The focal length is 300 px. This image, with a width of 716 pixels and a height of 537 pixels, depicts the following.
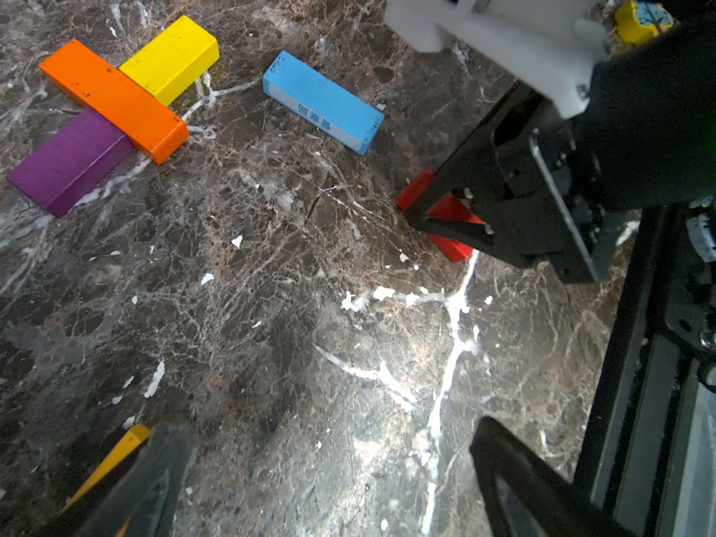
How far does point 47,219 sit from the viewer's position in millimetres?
156

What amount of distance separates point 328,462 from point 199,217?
157 mm

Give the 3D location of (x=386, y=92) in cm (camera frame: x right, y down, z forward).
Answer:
(2.1, -13.3, 24.2)

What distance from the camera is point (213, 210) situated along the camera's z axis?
184 mm

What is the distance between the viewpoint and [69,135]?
156mm

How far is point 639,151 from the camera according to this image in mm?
113

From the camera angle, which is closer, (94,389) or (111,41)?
(94,389)

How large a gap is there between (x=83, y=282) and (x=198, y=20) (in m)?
0.20

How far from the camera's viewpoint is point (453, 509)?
0.19 metres

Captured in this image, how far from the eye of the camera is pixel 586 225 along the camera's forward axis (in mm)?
127

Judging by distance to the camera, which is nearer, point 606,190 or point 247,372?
point 606,190

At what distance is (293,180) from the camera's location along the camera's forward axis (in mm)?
203

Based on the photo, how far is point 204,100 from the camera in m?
0.20

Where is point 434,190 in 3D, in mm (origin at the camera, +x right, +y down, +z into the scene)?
(42, -41, 175)

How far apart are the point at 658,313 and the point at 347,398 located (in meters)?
0.24

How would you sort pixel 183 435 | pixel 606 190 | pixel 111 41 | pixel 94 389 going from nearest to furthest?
pixel 183 435, pixel 606 190, pixel 94 389, pixel 111 41

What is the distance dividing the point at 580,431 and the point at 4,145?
0.40 metres
